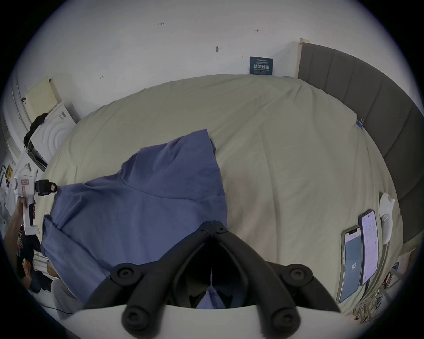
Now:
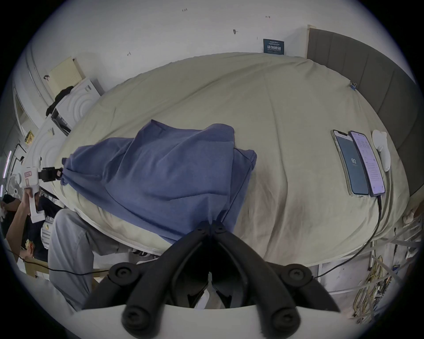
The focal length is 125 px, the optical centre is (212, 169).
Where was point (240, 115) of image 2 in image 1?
hidden
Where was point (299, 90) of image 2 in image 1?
[311, 160]
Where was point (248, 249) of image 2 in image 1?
on the gripper
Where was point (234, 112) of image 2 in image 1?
hidden
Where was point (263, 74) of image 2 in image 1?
[260, 126]
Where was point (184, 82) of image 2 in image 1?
[148, 143]
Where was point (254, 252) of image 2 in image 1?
on the gripper
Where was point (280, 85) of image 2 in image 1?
[287, 155]
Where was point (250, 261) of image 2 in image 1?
on the gripper
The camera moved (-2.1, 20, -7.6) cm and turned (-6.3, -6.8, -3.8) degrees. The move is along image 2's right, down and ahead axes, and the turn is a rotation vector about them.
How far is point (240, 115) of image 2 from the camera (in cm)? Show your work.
Match in image 1: hidden, so can't triangulate
Depth ≈ 22.9 cm
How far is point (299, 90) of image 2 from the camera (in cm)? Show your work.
Match in image 1: (311, 160)
Lens distortion: too large to triangulate
Depth ≈ 25.1 cm
